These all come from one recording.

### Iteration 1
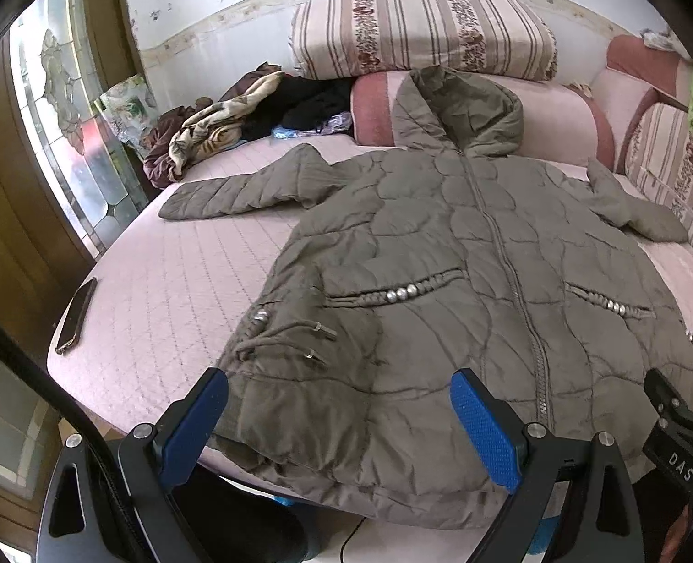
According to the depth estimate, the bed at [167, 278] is 358 mm from the camera.
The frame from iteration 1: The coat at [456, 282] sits 240 mm from the camera.

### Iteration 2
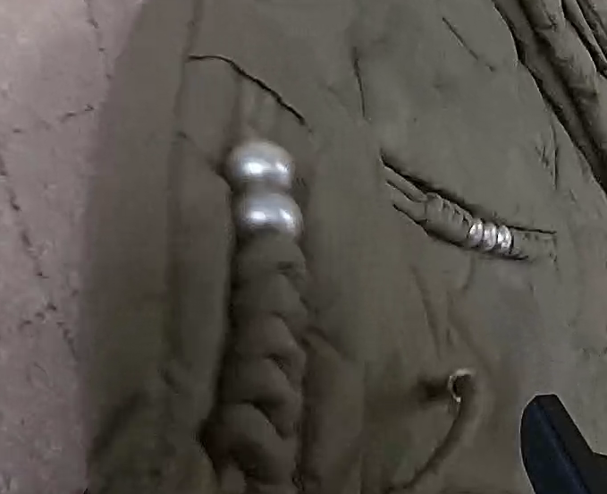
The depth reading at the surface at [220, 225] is 91 mm.
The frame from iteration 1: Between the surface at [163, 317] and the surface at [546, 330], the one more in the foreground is the surface at [546, 330].
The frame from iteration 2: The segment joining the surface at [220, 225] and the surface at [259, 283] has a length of 12 mm.

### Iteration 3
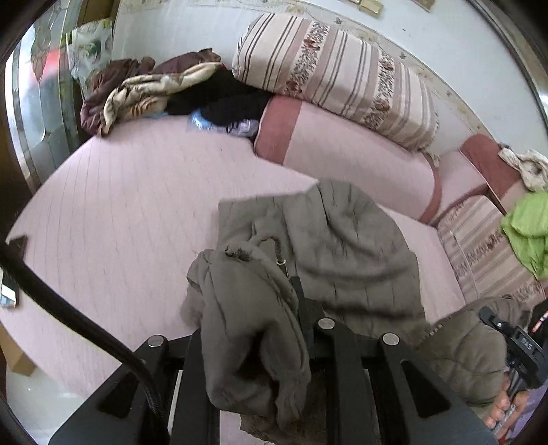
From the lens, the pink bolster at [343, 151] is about 626 mm away.
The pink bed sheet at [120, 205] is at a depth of 344 mm.
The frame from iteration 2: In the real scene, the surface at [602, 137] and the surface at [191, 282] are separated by 378 mm, point to point.
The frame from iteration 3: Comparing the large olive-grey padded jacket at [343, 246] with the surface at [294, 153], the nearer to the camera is the large olive-grey padded jacket at [343, 246].
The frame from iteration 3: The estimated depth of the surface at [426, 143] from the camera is 597 mm.
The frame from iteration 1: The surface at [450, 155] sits 484 mm from the camera.
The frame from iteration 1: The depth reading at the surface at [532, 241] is 284 mm.
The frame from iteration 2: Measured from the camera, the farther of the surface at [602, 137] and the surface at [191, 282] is the surface at [602, 137].
